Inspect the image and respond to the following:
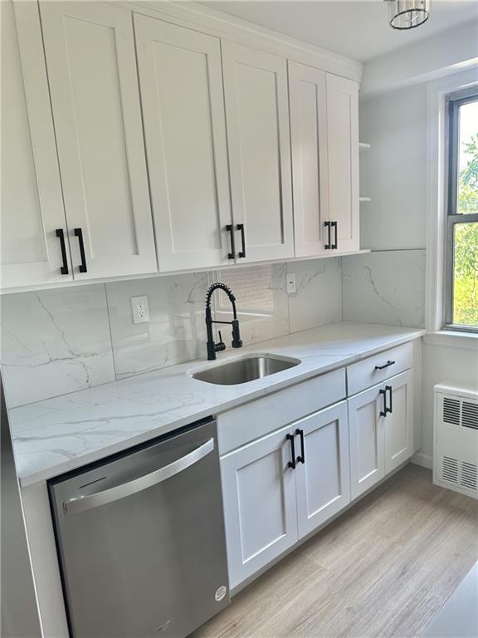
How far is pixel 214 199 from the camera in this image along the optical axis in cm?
179

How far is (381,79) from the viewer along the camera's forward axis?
237 centimetres

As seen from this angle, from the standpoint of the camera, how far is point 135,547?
1.32 meters

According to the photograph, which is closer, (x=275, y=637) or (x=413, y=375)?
(x=275, y=637)

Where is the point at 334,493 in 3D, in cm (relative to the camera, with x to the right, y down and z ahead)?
(47, 87, 206)

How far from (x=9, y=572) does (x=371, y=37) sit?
254 centimetres

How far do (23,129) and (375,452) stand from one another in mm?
2192

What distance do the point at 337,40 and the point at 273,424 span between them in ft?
6.22

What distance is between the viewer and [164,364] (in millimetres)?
2029

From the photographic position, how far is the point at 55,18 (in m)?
1.31

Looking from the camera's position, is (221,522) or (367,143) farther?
(367,143)

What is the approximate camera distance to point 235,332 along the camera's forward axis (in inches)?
78.7

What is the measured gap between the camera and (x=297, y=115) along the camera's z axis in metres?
2.07

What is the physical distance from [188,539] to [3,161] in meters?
1.38

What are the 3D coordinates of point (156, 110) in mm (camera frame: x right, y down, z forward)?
(-311, -787, 1568)

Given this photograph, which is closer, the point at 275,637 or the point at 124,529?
the point at 124,529

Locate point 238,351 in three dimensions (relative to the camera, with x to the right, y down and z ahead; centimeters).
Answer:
(0, 17, 222)

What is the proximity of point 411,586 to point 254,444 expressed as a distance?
95 cm

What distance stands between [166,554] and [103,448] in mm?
473

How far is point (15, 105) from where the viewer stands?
1.26 metres

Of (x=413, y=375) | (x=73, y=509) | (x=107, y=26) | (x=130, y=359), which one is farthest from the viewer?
(x=413, y=375)

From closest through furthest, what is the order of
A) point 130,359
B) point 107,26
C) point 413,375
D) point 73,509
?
point 73,509, point 107,26, point 130,359, point 413,375

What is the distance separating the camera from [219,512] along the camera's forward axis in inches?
61.1
